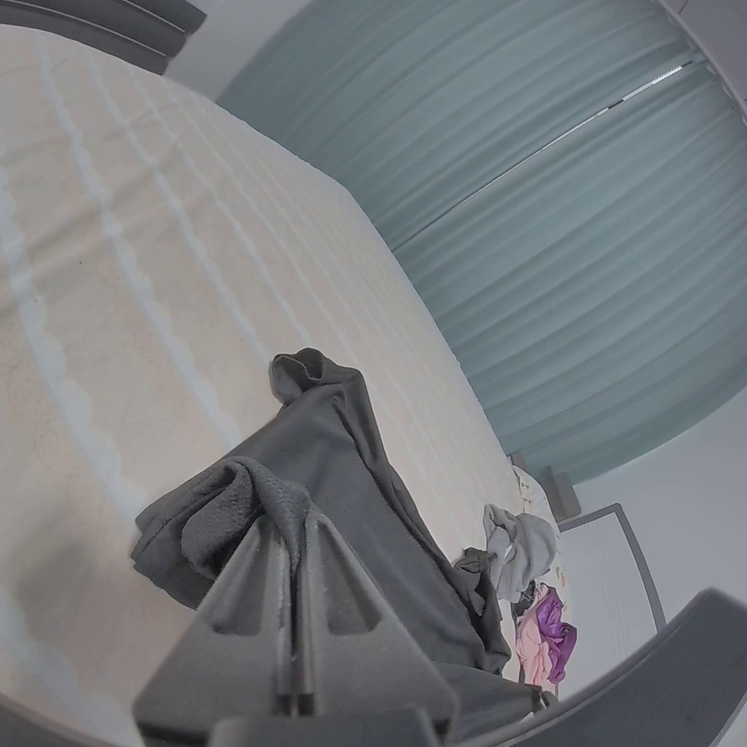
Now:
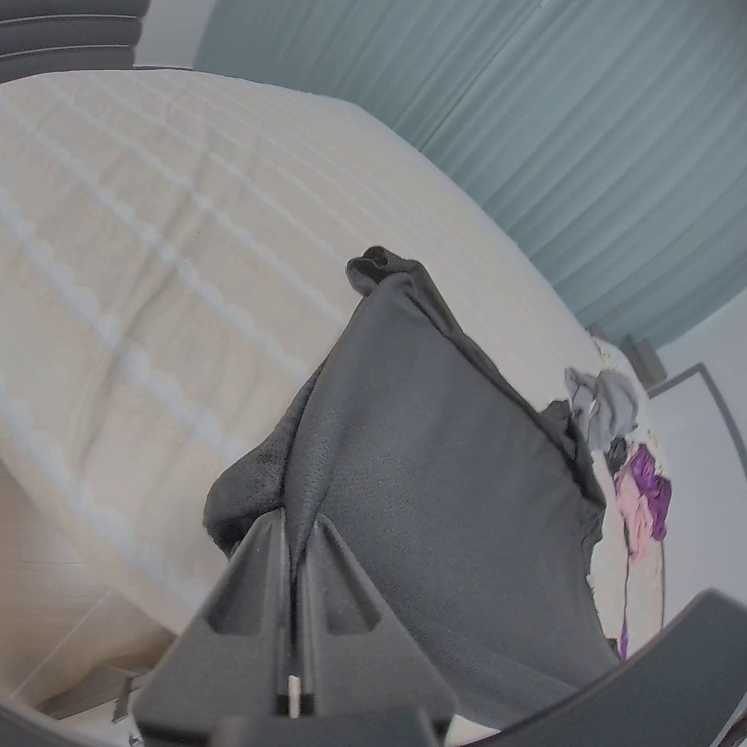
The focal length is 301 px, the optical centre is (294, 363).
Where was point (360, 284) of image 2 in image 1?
[283, 389]
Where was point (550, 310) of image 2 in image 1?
[481, 437]
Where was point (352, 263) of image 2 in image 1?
[279, 359]
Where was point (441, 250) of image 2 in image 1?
[386, 360]
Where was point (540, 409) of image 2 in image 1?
[453, 561]
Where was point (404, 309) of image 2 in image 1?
[327, 427]
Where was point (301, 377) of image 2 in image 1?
[134, 519]
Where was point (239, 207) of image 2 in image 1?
[155, 246]
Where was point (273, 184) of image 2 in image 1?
[216, 233]
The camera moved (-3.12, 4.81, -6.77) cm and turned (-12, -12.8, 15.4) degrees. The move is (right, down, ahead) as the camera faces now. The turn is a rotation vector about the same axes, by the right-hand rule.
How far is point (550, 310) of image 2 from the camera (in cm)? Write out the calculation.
Match in image 1: (481, 437)
Lens distortion: too large to triangulate
Estimated depth ≈ 74.4 cm
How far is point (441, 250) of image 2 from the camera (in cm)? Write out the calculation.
Match in image 1: (386, 360)
Lens distortion: too large to triangulate
Estimated depth ≈ 47.5 cm
